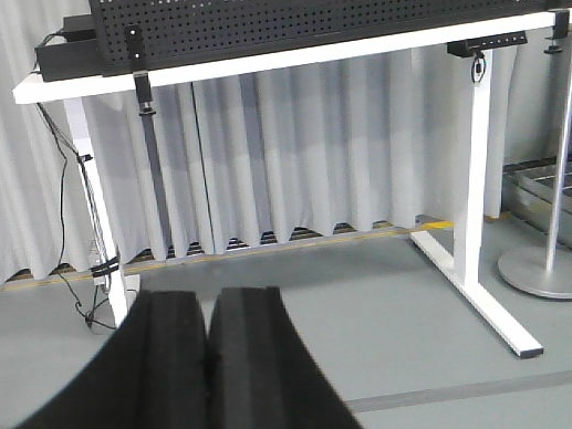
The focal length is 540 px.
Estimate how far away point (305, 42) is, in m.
1.126
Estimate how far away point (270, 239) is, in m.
2.055
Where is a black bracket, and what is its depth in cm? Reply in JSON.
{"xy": [133, 31], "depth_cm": 107.6}
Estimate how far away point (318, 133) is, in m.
1.879
